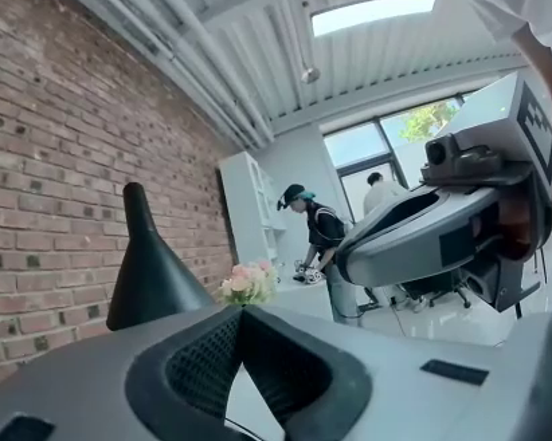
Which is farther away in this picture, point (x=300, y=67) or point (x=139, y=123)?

point (x=300, y=67)

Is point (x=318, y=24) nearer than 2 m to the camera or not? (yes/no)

Yes.

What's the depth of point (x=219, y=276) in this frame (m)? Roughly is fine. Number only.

1.3

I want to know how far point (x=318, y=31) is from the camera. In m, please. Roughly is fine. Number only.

1.3

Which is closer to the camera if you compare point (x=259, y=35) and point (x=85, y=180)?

point (x=85, y=180)

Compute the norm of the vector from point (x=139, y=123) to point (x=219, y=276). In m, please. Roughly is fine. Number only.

1.1

